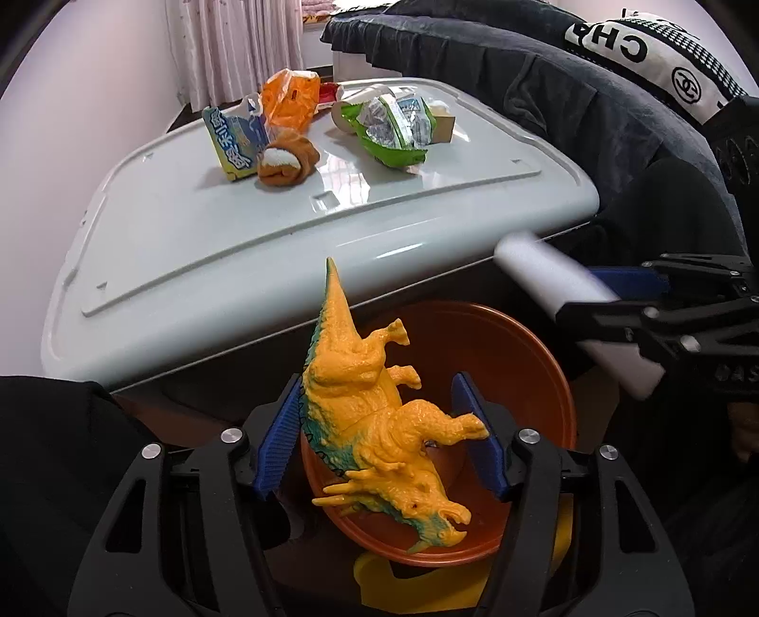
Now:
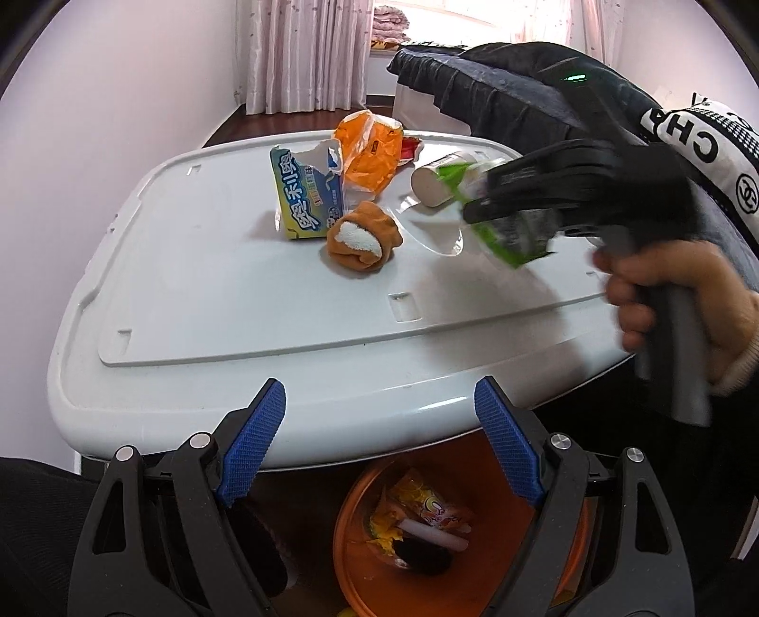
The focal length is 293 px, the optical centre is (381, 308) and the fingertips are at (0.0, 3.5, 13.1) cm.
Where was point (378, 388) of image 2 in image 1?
[302, 261]
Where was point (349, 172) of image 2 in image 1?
[274, 118]
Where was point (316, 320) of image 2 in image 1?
[251, 226]
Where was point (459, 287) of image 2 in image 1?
[374, 181]
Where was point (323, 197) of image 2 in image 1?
[250, 138]
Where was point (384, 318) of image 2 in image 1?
[308, 211]
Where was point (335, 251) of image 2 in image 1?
[264, 174]
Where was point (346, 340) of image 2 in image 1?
[273, 232]
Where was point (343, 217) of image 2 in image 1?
[266, 147]
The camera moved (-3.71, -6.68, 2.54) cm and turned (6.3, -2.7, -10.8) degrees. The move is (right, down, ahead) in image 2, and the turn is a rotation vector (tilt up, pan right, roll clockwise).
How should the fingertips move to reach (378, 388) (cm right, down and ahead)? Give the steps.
Match in image 1: (302, 261)
Lens distortion: small
With the camera's turn undone = (302, 261) rotated by (-6.3, 2.7, 10.8) degrees = (324, 281)
Disparity in y = 281 − 388 = -107 px
Pixels from centre = 281 − 308 = -27 px
Depth = (focal length × move down − pixels from centre × move ahead) / disparity = (293 × (-6.68) − (-27) × 2.54) / (-107) = (-1957.24 − (-68.58)) / (-107) = -1888.66 / (-107) = 17.7 cm
Right of the camera ≈ -0.2 cm
Down from the camera ≈ 5.0 cm
Offset = (right, down, depth) − fingertips = (-0.2, 5.0, 17.7) − (0.0, 3.5, 13.1) = (-0.2, 1.5, 4.6) cm
Is that point where the fingertips would close? no
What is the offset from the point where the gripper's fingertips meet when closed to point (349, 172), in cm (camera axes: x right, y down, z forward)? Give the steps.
Match in image 1: (274, 118)
Lens distortion: too large to triangulate
Depth ≈ 26.3 cm
Right of the camera ≈ -3.1 cm
Down from the camera ≈ -13.2 cm
Offset = (right, down, depth) − fingertips = (-3.1, -13.2, 26.3) − (0.0, 3.5, 13.1) = (-3.1, -16.7, 13.2) cm
Is that point where the fingertips would close? no
